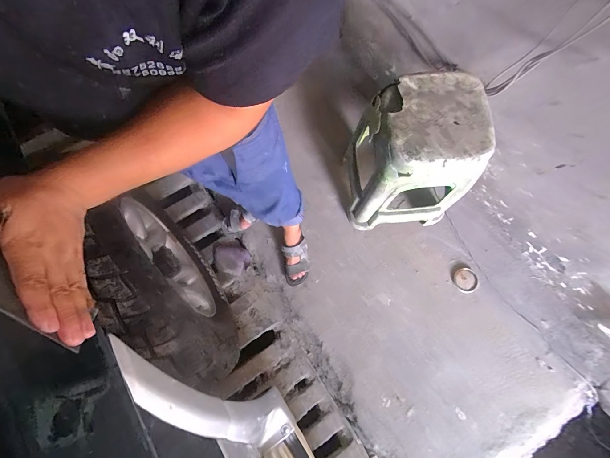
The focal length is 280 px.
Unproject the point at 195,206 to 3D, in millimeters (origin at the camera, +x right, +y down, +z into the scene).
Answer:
(-522, -109, 1354)

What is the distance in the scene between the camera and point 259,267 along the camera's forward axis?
1.247 meters

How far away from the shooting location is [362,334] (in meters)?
1.157

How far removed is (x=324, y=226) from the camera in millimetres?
1254

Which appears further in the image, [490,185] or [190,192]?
[190,192]

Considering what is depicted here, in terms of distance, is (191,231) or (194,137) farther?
(191,231)

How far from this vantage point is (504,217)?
3.943ft

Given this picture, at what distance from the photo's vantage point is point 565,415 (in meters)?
1.110

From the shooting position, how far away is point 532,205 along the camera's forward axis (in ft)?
3.491

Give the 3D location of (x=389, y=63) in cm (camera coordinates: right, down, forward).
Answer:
(38.0, -73.9, 127.6)

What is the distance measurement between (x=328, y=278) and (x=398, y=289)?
0.298m

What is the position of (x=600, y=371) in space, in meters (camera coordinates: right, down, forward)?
(1.227, 0.592, 1.181)

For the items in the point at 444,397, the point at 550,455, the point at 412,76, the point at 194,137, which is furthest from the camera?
the point at 550,455

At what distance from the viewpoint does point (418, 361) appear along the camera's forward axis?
1.142 meters

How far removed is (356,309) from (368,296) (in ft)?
0.245

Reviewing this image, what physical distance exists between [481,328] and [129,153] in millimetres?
1379

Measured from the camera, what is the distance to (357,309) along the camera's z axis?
1.182m

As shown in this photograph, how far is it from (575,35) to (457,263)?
839 millimetres

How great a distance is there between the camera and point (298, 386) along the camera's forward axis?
3.852 ft

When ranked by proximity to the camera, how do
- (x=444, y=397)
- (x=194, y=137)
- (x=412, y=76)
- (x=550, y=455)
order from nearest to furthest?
(x=194, y=137), (x=412, y=76), (x=444, y=397), (x=550, y=455)

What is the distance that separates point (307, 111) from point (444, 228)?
809mm

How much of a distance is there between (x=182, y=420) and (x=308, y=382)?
88.6 cm

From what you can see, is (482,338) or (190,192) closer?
(482,338)
